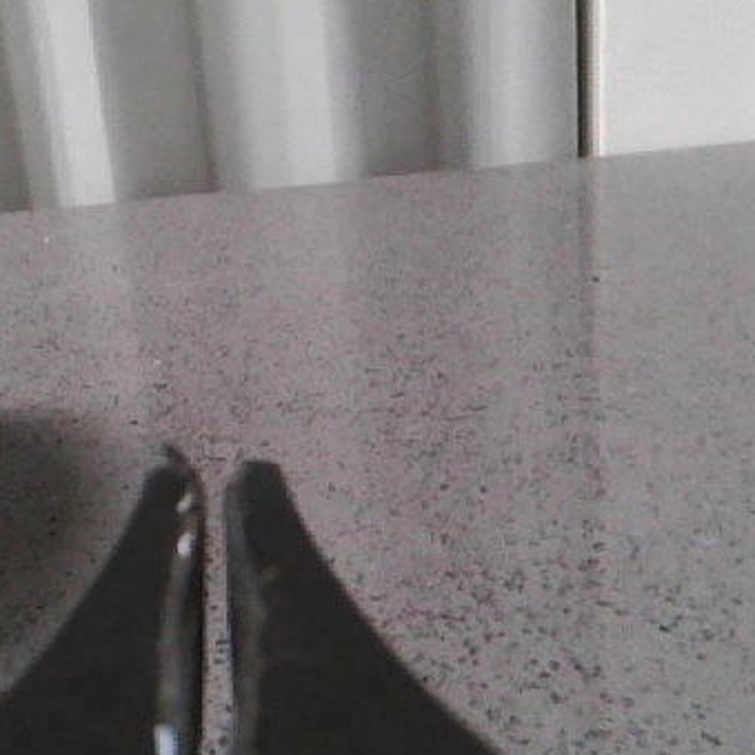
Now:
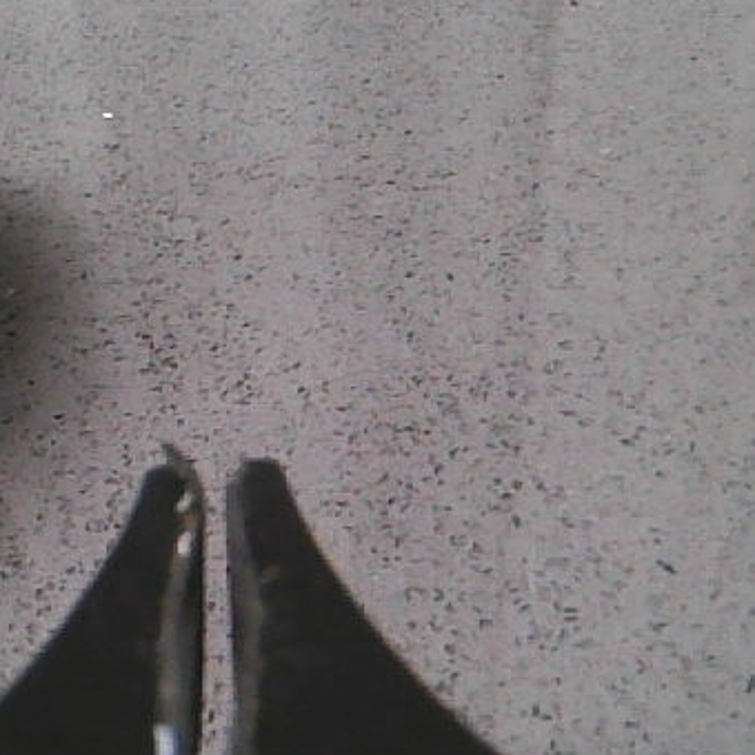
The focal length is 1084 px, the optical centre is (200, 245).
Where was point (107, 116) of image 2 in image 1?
[157, 363]
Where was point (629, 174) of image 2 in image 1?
[655, 408]
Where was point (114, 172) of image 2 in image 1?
[160, 405]
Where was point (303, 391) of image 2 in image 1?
hidden
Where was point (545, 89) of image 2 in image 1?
[571, 343]
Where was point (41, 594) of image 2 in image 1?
out of view
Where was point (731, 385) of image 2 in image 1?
out of view
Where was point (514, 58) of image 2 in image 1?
[540, 320]
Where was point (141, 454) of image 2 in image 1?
hidden
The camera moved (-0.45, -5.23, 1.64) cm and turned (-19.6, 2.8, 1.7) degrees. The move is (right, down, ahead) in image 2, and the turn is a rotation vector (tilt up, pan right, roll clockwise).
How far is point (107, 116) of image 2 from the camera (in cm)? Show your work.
Match in image 1: (157, 363)
Lens distortion: small
Corrected for the turn = (157, 363) rotated by (19.6, -2.8, -1.7) degrees = (100, -11)
Shift in y = -11 - 116 = -127 px
Pixels from centre = -11 - 245 = -256 px
Depth = (focal length × move down - pixels from centre × move ahead) / shift = (1084 × (-5.23) - (-256) × 1.64) / (-127) = (-5669.32 - (-419.84)) / (-127) = -5249.48 / (-127) = 41.3 cm
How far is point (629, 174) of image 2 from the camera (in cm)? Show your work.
Match in image 1: (655, 408)
Lens distortion: small
Corrected for the turn = (655, 408) rotated by (19.6, -2.8, -1.7) degrees = (597, 21)
Shift in y = 21 - 174 = -153 px
Pixels from centre = 21 - 245 = -224 px
Depth = (focal length × move down - pixels from centre × move ahead) / shift = (1084 × (-5.23) - (-224) × 1.64) / (-153) = (-5669.32 - (-367.36)) / (-153) = -5301.96 / (-153) = 34.7 cm
